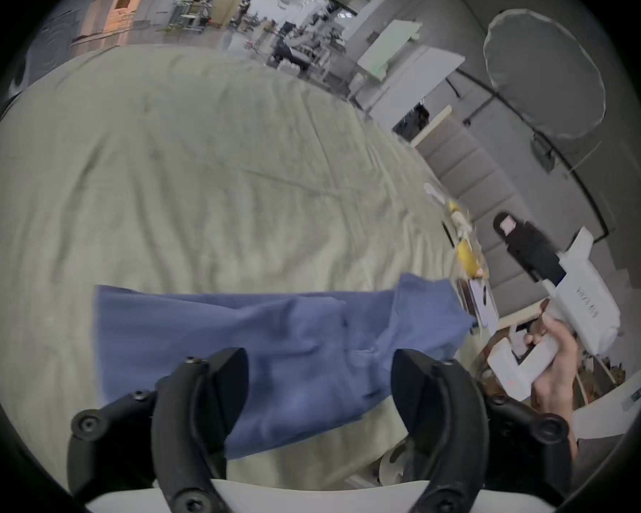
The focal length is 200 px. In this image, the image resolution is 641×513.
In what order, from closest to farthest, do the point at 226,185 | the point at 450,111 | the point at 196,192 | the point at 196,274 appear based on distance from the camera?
the point at 196,274 < the point at 196,192 < the point at 226,185 < the point at 450,111

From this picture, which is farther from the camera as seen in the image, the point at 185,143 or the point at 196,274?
the point at 185,143

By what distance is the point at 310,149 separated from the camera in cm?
36.6

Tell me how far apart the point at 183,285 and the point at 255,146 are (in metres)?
0.24

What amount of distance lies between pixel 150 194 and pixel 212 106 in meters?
0.24

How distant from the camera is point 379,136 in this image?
0.75m

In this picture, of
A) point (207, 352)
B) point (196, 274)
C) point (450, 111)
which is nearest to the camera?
point (207, 352)

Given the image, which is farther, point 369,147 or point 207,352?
point 369,147

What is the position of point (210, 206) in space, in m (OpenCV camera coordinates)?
(-0.116, -0.053, 0.194)

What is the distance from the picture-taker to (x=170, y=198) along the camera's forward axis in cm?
17.0

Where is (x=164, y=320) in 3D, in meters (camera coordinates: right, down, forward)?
(-0.114, 0.046, 0.117)

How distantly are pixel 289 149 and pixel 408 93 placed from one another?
304.2cm

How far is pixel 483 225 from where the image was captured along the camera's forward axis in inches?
30.55

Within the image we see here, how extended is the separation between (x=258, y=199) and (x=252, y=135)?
148 mm

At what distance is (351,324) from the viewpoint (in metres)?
0.22

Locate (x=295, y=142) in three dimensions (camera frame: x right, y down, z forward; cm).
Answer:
(-4.8, -21.4, 34.8)

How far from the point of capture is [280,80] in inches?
20.88

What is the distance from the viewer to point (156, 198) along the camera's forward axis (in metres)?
0.16

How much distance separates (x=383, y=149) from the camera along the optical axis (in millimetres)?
677

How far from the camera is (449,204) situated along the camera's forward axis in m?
0.82

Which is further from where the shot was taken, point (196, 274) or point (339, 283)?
point (339, 283)

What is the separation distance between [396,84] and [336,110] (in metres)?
2.99

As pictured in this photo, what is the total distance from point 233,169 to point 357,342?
256 millimetres
